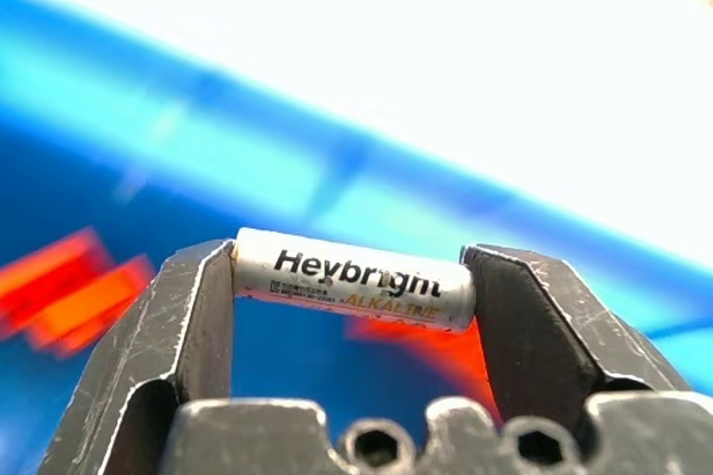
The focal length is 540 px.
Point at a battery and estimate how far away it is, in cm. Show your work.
Pixel: (353, 280)
Edges: (233, 260), (473, 300)
Span in pixels = sqrt((473 - 233)**2 + (300 - 260)**2) = 243 px
Actual span ~ 4.5 cm
Distance = focal length * actual span / span in pixels = 540 * 4.5 / 243 = 10.0 cm
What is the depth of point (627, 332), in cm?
6.6
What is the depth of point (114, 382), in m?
0.062
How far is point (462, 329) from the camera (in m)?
0.104
